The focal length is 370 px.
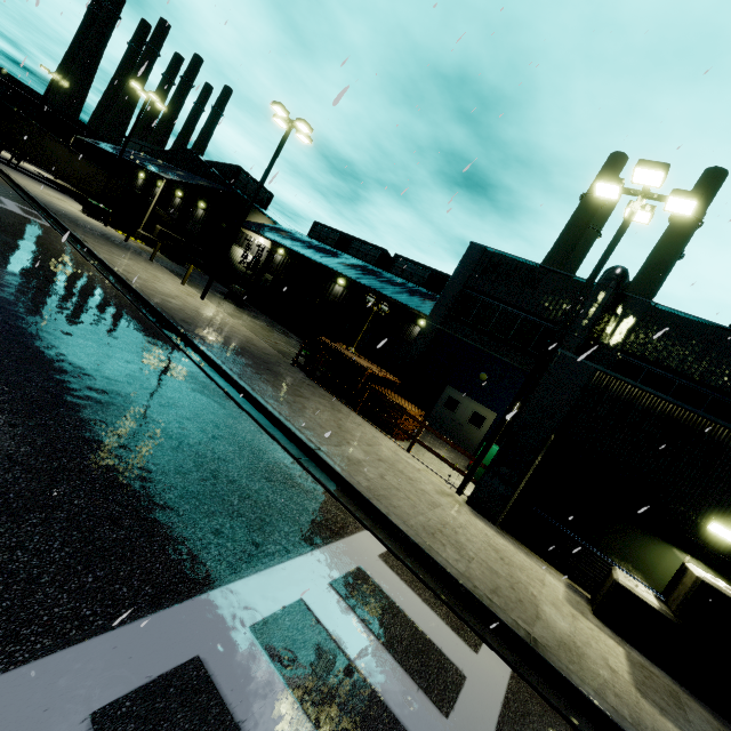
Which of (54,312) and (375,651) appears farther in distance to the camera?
(54,312)

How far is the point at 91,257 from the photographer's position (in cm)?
1516

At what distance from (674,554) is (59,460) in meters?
11.8

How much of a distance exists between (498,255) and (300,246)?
18.1 metres

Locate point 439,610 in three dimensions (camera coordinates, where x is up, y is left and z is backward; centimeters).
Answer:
(-372, -112, -555)

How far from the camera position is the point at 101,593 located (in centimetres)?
320

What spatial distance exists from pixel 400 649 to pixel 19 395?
6.02m

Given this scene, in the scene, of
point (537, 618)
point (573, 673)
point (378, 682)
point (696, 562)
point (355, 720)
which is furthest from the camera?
point (696, 562)

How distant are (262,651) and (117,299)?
11.8m

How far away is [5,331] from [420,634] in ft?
27.2

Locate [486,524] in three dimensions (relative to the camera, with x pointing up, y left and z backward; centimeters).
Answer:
(-418, -316, -958)

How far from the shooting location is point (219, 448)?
655 centimetres

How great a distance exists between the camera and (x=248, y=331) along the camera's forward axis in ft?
56.8

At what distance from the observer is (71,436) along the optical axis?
189 inches

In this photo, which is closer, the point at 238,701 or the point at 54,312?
the point at 238,701

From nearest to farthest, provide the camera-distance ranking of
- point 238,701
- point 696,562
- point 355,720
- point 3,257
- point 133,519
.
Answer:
point 238,701
point 355,720
point 133,519
point 696,562
point 3,257

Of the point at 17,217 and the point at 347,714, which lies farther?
the point at 17,217

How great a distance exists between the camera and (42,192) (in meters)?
24.9

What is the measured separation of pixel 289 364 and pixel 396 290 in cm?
1350

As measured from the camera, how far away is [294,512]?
19.5 ft

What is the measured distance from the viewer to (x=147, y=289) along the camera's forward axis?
1422 cm

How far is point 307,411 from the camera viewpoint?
413 inches

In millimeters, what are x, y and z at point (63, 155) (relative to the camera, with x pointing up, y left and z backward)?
(17472, 25184, -30469)
